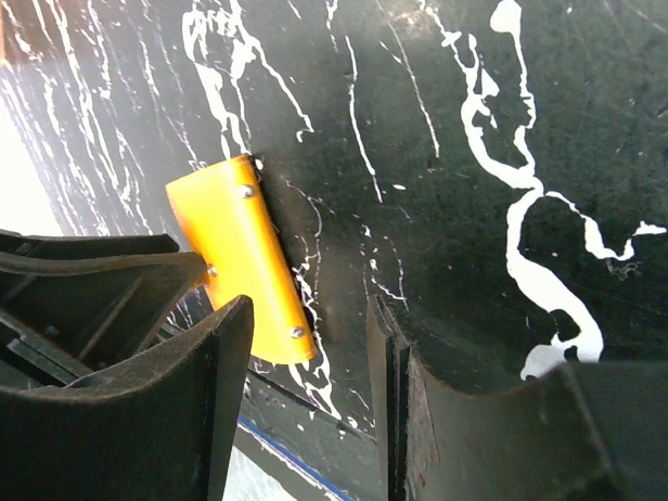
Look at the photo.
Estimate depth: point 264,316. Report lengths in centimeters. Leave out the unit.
21.5
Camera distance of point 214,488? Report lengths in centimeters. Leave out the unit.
9.7
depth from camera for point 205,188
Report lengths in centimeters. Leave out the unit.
20.6
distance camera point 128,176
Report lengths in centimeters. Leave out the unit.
33.1
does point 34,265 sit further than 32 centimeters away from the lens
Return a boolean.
False
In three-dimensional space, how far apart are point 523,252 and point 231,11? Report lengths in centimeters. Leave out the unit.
14.2
